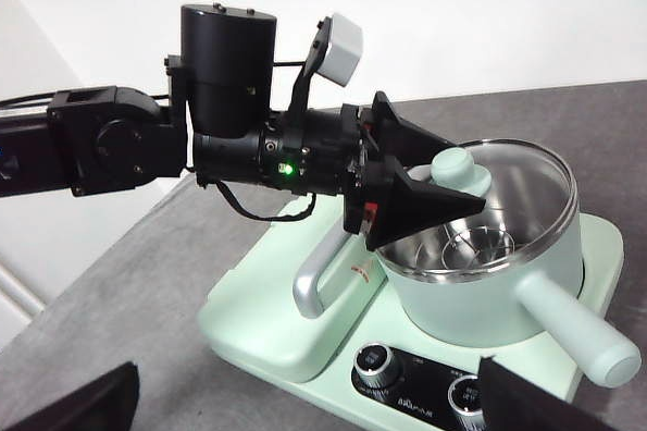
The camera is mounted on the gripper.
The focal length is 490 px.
By how much should the gripper move forward to bring its tips level with the steamer near (484,294), in cm? -> 20.6 cm
What side-to-side motion aligns the claw with the steamer near (484,294), in cm? -> right by 12.2 cm
